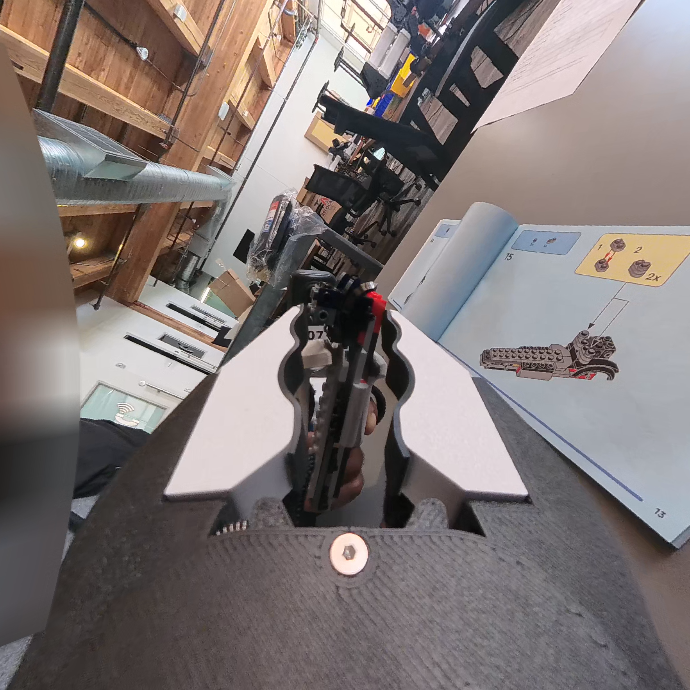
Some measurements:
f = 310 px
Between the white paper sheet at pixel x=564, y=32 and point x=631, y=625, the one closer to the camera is point x=631, y=625.
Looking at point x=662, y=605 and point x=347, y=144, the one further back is point x=347, y=144.
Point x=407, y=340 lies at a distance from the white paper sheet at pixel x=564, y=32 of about five hundred two millimetres.
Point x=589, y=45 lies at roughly two hundred ninety-nine millimetres from the camera.
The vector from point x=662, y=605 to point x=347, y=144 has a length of four thousand two hundred fifty-seven millimetres.
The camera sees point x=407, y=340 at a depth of one hundred nine millimetres.
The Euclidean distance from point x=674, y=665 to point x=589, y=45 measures four hundred sixty-four millimetres.
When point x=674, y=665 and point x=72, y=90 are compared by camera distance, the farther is point x=72, y=90.
